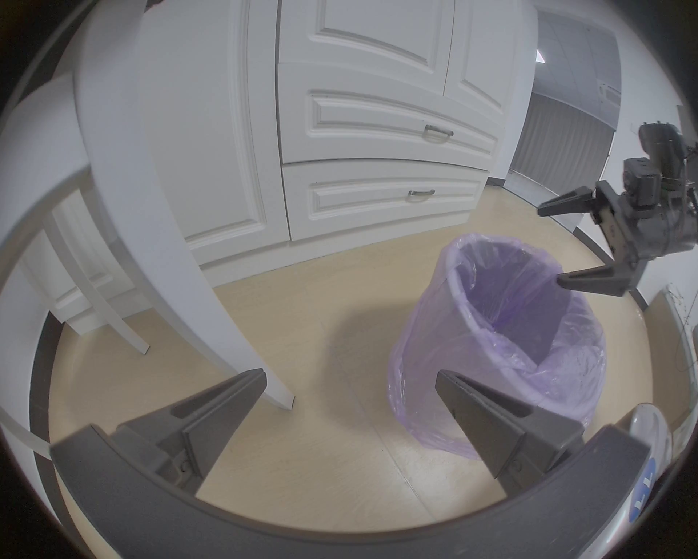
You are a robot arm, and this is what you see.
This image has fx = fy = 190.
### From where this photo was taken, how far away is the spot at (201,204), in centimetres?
28.7

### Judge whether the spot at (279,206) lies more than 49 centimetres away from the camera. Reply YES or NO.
NO

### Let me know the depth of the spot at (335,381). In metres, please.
0.308

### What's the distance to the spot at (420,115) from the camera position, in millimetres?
341

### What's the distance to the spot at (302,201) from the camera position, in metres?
0.388

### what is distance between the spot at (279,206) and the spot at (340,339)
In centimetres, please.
30.3

